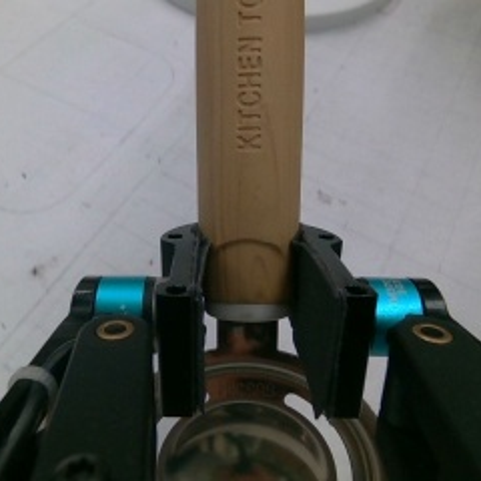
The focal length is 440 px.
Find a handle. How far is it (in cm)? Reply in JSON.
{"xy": [249, 31], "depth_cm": 8.8}
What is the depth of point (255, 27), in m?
0.09
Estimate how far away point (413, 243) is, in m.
0.21
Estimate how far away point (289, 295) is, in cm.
10.0
